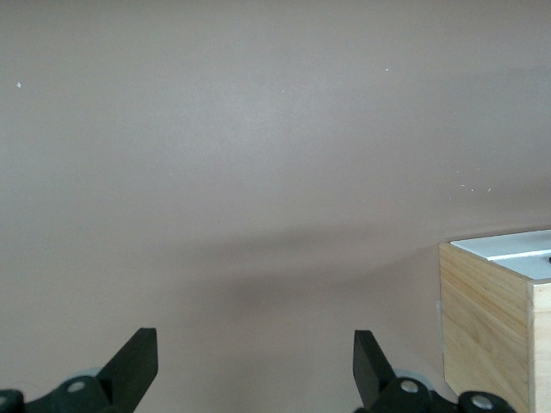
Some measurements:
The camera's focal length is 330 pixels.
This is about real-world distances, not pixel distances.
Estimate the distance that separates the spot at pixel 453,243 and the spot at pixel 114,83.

60 cm

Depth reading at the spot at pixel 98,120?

52 cm

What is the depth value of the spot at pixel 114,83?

51 cm

